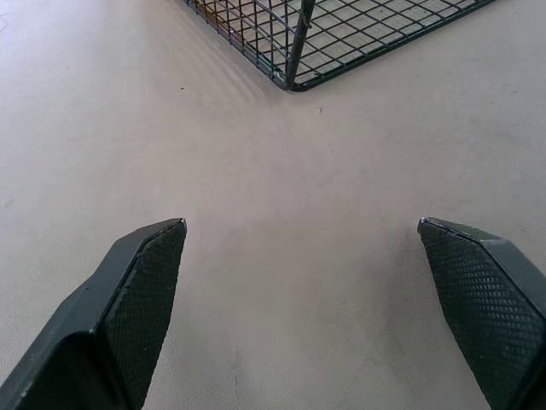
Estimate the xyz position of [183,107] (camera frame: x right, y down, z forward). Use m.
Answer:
(-0.041, -0.045, 0.154)

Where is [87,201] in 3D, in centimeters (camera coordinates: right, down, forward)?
(-7.1, -0.2, 12.7)

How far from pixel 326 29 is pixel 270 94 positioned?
0.054 meters

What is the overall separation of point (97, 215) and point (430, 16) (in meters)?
0.184

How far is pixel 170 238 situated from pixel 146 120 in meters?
0.086

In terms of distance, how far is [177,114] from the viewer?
15.1cm

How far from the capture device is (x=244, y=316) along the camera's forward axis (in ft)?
0.322

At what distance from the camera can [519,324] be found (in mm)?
62

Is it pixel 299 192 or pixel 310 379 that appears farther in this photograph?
pixel 299 192

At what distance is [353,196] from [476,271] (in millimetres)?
52

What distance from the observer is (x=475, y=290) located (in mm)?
73

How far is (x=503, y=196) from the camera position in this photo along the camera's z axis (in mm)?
113

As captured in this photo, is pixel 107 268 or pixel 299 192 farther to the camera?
pixel 299 192

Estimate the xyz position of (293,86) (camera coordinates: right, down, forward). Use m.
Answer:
(0.009, -0.053, 0.151)

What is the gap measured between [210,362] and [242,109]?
0.103m

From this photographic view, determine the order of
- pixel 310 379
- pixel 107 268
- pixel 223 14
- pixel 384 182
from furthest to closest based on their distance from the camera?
pixel 223 14, pixel 384 182, pixel 310 379, pixel 107 268

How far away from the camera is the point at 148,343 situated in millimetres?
72

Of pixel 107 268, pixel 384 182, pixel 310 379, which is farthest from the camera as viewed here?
pixel 384 182

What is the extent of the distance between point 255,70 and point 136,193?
0.083m

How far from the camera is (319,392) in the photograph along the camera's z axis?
0.284 feet

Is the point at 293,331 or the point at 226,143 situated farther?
the point at 226,143

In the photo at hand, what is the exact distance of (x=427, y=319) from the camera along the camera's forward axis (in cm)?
9.4

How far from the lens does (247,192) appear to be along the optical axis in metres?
0.123
